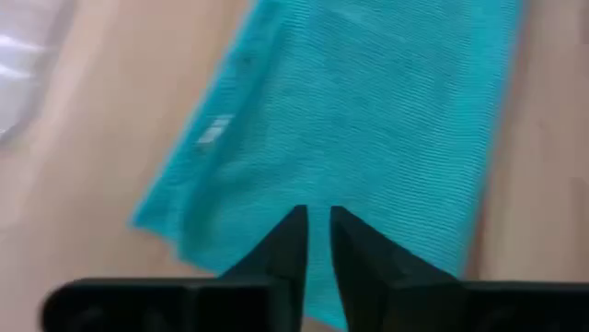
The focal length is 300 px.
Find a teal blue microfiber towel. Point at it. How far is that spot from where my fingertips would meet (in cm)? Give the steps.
Where the fingertips would meet: pixel (324, 221), depth ≈ 11.0 cm
Teal blue microfiber towel: pixel (346, 115), depth ≈ 15.7 cm
Forward = object depth − fingertip depth = 15.7 − 11.0 = 4.7 cm
Right of the fingertips ≈ 1.6 cm
Down from the fingertips ≈ -4.7 cm
Straight-line distance = √(forward² + right² + down²) = √(4.7² + 1.6² + (-4.7)²) = 6.8 cm
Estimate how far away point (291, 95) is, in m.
0.16
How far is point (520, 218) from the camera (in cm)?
15.4
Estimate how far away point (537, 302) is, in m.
0.04
